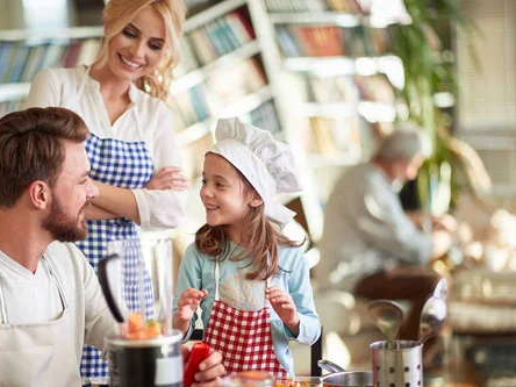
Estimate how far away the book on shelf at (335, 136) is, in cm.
653.1
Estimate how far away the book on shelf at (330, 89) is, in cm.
655.9
